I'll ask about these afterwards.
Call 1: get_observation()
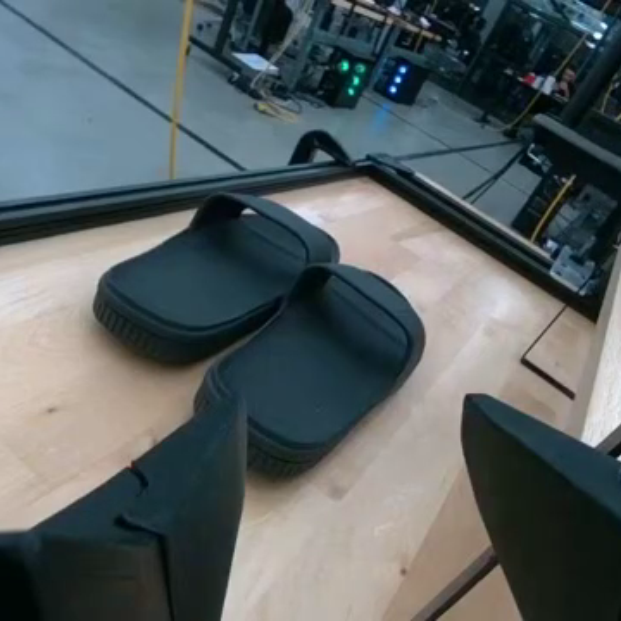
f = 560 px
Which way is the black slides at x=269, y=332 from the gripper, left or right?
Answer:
left
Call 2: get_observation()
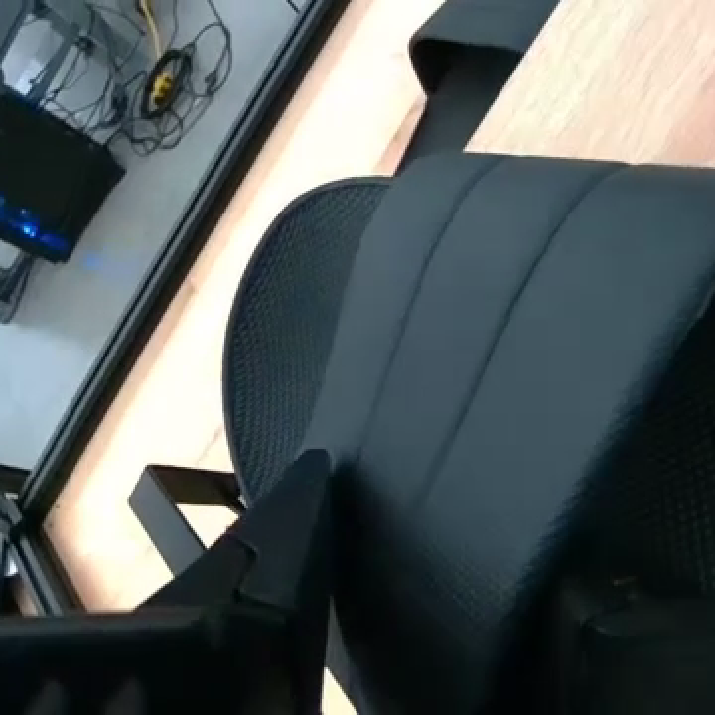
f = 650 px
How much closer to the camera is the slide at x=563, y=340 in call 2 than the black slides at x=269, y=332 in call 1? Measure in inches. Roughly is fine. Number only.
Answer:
11
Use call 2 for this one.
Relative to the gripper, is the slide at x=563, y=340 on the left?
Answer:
no
